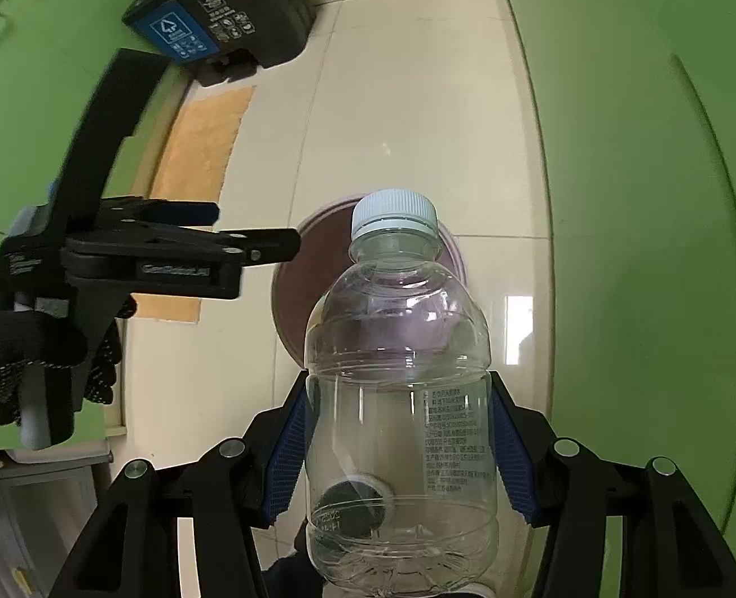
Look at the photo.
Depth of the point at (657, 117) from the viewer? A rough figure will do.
15 centimetres
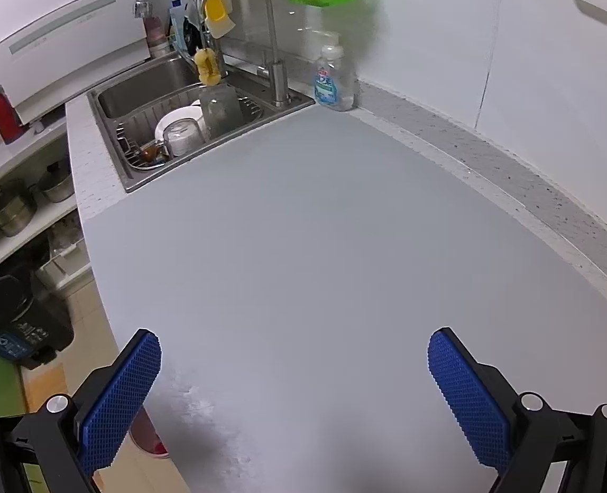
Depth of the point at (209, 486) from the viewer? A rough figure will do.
22 centimetres
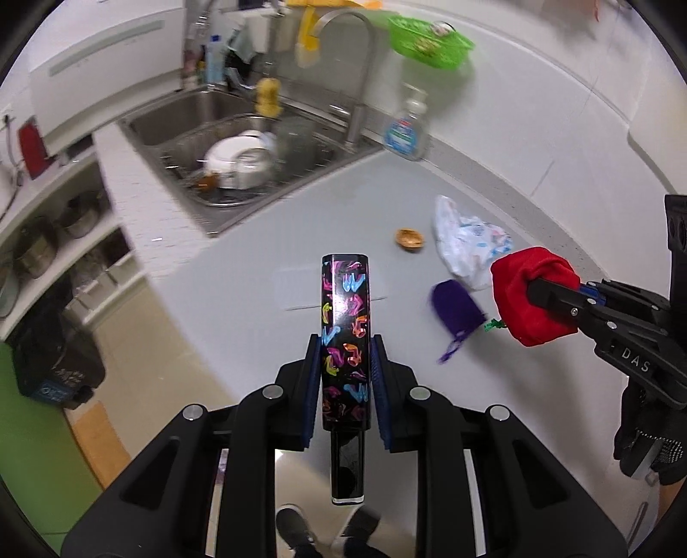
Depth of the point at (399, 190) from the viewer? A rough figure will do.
42 centimetres
